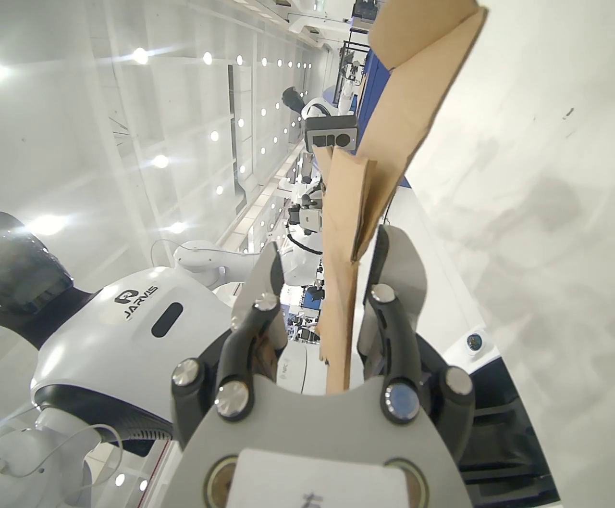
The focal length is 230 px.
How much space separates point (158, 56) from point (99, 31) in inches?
40.79

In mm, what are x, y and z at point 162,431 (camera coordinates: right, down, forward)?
(-246, 298, 338)

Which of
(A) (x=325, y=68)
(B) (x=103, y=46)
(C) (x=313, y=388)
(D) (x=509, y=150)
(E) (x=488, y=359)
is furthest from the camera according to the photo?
(A) (x=325, y=68)

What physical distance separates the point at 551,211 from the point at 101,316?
591 mm

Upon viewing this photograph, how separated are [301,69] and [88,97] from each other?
21.746ft

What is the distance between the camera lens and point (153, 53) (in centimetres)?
360.3

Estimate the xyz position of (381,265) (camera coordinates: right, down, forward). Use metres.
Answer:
(0.027, 0.009, 0.096)

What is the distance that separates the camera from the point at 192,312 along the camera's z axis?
42.0 cm

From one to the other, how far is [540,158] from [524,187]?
31mm

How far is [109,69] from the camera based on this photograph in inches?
119.50

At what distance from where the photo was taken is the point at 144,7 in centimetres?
323.3

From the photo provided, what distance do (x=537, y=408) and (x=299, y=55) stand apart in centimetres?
970.6

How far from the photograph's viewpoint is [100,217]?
11.361 feet

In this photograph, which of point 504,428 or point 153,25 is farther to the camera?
point 153,25

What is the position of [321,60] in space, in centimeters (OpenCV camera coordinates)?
(15.6, -609.8, 744.8)

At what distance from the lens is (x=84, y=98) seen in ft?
9.302

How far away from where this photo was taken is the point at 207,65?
4.695 meters

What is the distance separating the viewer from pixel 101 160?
3287 millimetres

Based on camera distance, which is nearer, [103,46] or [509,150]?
[509,150]

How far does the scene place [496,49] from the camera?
12.75 inches

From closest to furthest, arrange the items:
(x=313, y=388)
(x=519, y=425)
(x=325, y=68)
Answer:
1. (x=313, y=388)
2. (x=519, y=425)
3. (x=325, y=68)

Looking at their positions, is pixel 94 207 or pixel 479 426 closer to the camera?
pixel 479 426

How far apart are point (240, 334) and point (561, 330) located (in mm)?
239
